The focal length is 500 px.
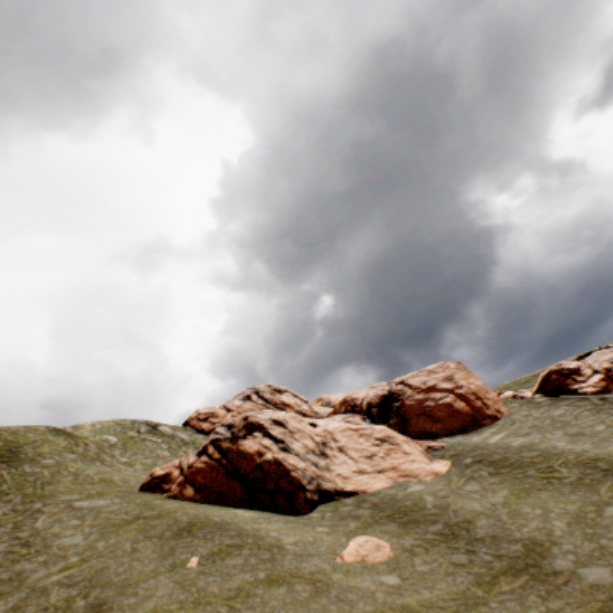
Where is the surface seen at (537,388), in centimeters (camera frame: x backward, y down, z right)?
(-4133, 707, 1855)

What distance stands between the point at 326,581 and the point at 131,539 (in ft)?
33.8

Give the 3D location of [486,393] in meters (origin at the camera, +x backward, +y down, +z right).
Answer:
(-35.48, 6.43, 12.51)

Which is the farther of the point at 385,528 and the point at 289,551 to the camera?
the point at 385,528

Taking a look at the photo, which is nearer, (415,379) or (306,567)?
(306,567)

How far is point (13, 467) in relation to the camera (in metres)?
33.0

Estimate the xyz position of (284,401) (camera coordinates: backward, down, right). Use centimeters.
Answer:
(-5599, 1127, -261)

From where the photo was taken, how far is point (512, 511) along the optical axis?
20.8 m

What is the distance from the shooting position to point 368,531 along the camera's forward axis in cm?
2166

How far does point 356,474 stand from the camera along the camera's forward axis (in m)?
28.5

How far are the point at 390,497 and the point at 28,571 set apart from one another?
17690 millimetres

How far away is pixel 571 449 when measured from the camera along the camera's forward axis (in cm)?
2561

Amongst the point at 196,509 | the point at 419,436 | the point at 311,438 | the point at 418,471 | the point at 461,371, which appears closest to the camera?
the point at 196,509

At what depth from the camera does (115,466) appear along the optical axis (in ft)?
124

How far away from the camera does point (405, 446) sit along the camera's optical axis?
99.7ft

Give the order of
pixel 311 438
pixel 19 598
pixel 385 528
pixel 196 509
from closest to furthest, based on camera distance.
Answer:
pixel 19 598 → pixel 385 528 → pixel 196 509 → pixel 311 438

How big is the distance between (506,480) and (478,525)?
4.59 m

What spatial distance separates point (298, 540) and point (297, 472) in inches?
249

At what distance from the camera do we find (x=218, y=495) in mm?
27319

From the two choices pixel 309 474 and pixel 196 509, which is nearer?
pixel 196 509

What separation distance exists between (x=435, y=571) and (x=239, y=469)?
13.7m

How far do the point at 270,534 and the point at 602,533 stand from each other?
12.9 metres

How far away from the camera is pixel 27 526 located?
2532 cm
